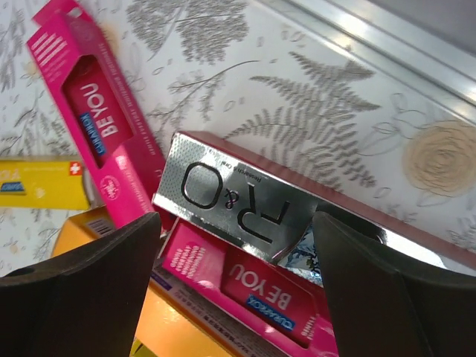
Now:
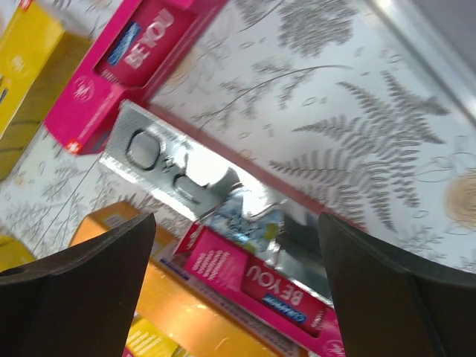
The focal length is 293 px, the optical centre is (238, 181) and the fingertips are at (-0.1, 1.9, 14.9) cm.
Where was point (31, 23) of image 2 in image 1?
out of view
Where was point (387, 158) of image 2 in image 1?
[324, 141]
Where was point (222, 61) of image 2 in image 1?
[141, 93]
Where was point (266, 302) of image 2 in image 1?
[250, 305]
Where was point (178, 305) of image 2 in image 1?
[160, 317]
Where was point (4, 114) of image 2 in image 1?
out of view
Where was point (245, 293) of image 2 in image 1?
[226, 294]
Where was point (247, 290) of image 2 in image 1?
[228, 290]
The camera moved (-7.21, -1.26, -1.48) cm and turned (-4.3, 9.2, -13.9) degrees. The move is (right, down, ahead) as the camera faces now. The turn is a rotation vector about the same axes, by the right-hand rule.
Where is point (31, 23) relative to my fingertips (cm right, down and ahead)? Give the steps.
Match in image 1: out of view, so can't triangulate
Depth by eye ≈ 19.2 cm
Right of the camera ≈ -13.7 cm
Down from the camera ≈ -10.5 cm
Offset = (right, down, depth) − fingertips = (-13.7, -10.5, 19.2) − (-0.1, 1.9, 14.9) = (-13.6, -12.4, 4.3) cm
Between the fingers? no
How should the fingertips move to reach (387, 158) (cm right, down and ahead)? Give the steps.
Match in image 1: (324, 141)
Lens distortion: small
With the camera's turn undone = (324, 141) rotated by (4.3, -9.2, 13.9) degrees = (285, 136)
Shift in x = 285 − 387 = -102 px
Pixels from centre = 285 − 238 = 47 px
Depth = (focal length × move right − pixels from centre × move ahead) / shift = (293 × (-7.21) − 47 × (-1.48)) / (-102) = (-2112.53 − (-69.56)) / (-102) = -2042.97 / (-102) = 20.0 cm
Right of the camera = (x − centre x) × depth / focal length = (387 − 238) × 20.0 / 293 = 10.2 cm
Down from the camera = (y − centre y) × depth / focal length = (158 − 181) × 20.0 / 293 = -1.6 cm
Offset = (right, down, depth) − fingertips = (10.2, -1.6, 20.0) − (-0.1, 1.9, 14.9) = (10.3, -3.5, 5.1) cm
Between the fingers? no
